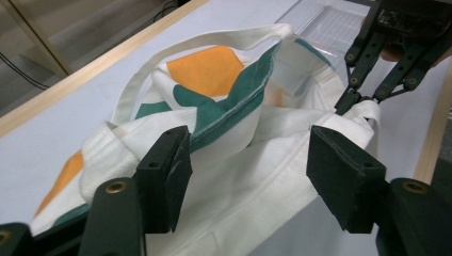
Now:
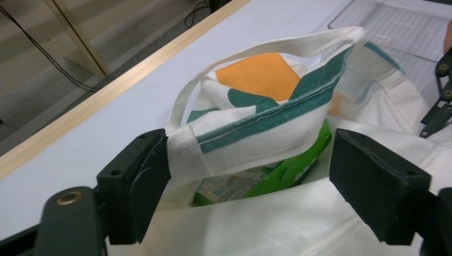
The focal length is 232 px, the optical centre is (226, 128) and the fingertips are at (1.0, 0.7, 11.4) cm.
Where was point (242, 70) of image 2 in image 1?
[194, 63]
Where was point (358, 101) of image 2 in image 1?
[297, 95]
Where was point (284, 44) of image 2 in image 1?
[223, 36]
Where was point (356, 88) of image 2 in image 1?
[294, 82]
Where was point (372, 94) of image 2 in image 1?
[309, 88]
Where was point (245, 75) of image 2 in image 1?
[197, 67]
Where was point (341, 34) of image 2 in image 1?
[273, 30]
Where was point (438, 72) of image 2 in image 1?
[347, 61]
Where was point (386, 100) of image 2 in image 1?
[319, 94]
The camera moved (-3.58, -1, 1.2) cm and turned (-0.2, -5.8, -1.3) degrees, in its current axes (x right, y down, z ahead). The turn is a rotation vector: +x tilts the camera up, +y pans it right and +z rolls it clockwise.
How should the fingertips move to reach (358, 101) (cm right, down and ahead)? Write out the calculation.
Same point in image 1: (297, 95)
Lens distortion: small
With the camera's turn undone = (297, 95) rotated by (0.2, 5.8, 1.3) degrees = (324, 95)
Disparity in x = 324 − 358 = -34 px
Pixels from centre = 324 − 226 = 98 px
Depth = (focal length × move right − pixels from centre × move ahead) ÷ disparity = (232 × (-3.58) − 98 × 1.2) ÷ (-34) = (-830.56 − 117.6) ÷ (-34) = -948.16 ÷ (-34) = 27.9 cm
Right of the camera ≈ 16.1 cm
Down from the camera ≈ -3.2 cm
Offset = (right, down, depth) − fingertips = (16.1, -3.2, 27.9) − (1.0, 0.7, 11.4) = (15.1, -3.9, 16.5) cm
Is that point where the fingertips would close? no
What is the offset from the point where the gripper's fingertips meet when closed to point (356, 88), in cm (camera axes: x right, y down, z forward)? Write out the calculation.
Same point in image 1: (294, 82)
Lens distortion: small
With the camera's turn undone = (294, 82) rotated by (0.2, 5.8, 1.3) degrees = (322, 81)
Disparity in x = 322 − 356 = -34 px
Pixels from centre = 322 − 226 = 96 px
Depth = (focal length × move right − pixels from centre × move ahead) ÷ disparity = (232 × (-3.58) − 96 × 1.2) ÷ (-34) = (-830.56 − 115.2) ÷ (-34) = -945.76 ÷ (-34) = 27.8 cm
Right of the camera ≈ 15.8 cm
Down from the camera ≈ -4.9 cm
Offset = (right, down, depth) − fingertips = (15.8, -4.9, 27.8) − (1.0, 0.7, 11.4) = (14.8, -5.6, 16.4) cm
Is that point where the fingertips would close? no
